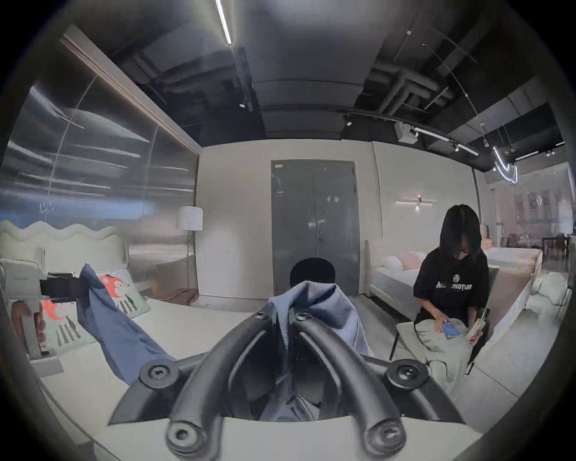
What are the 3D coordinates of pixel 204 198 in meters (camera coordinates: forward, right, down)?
(2.698, -1.440, -0.570)

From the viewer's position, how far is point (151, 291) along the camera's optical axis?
5.014 ft

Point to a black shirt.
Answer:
(452,292)

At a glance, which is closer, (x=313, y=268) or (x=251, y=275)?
(x=313, y=268)

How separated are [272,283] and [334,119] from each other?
2722mm

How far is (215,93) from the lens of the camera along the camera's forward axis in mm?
2254

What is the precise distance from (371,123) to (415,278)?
9.727 ft

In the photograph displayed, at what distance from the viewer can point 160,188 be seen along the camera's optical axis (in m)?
1.807

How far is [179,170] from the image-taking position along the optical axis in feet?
7.234

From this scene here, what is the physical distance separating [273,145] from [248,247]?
5.851 feet

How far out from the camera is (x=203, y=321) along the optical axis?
36.37 inches

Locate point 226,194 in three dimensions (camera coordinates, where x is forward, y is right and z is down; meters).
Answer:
(2.696, -1.020, -0.621)

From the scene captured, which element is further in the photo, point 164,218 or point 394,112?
point 394,112

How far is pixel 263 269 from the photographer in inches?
103.73

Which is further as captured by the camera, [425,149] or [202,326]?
[425,149]

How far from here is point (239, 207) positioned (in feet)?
8.798

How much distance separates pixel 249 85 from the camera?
1.477 meters

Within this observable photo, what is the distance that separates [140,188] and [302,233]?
2334 millimetres
